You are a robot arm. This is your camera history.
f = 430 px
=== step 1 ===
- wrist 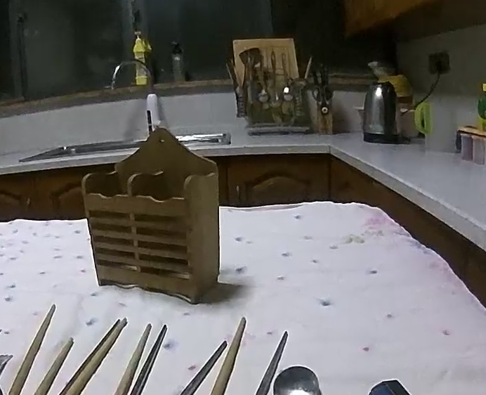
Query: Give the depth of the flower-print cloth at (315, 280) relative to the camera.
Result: about 511 millimeters
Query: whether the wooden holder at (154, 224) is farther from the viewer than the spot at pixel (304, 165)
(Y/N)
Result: N
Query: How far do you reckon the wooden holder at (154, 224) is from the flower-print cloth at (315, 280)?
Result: about 203 millimeters
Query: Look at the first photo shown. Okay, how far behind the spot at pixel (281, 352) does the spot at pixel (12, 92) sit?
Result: about 1730 millimeters
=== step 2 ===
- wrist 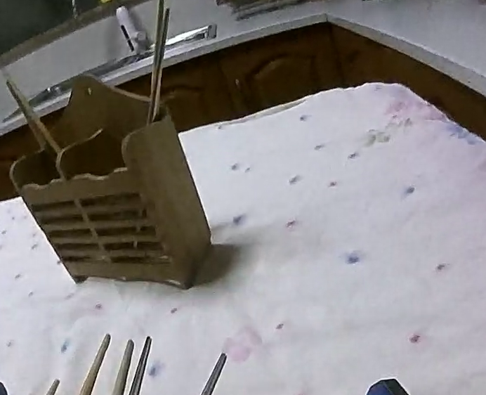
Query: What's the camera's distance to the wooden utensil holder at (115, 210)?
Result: about 342 millimeters
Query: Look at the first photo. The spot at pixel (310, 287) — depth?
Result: about 497 millimeters
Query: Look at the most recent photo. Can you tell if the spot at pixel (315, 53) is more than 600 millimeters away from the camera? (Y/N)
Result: Y
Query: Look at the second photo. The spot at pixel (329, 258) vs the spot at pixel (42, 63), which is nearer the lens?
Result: the spot at pixel (329, 258)
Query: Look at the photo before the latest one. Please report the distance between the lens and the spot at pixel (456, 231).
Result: about 627 millimeters
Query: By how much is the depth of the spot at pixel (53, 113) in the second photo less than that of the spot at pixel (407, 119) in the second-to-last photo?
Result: 354 millimeters
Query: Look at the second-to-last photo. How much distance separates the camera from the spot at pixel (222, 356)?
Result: about 362 millimeters
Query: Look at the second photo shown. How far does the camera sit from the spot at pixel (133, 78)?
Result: about 1316 millimeters
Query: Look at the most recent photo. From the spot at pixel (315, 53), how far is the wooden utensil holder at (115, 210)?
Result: about 1130 millimeters
